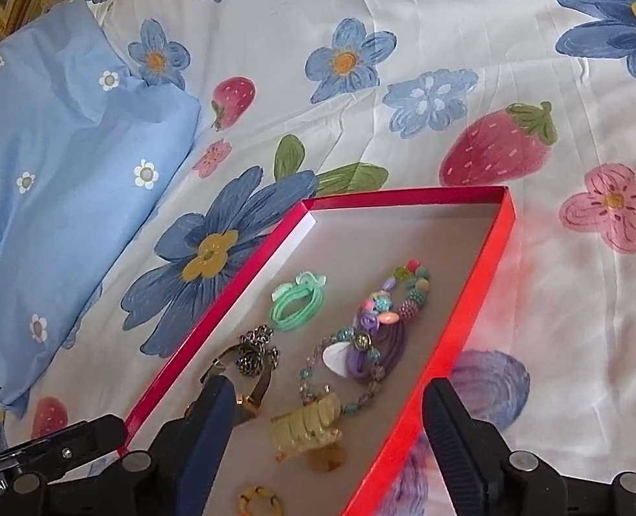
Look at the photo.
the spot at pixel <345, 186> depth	416 millimetres
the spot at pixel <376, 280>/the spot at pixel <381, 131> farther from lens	the spot at pixel <381, 131>
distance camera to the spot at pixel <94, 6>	705 millimetres
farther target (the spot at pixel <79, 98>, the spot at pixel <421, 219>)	the spot at pixel <79, 98>
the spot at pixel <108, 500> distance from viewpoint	59 millimetres
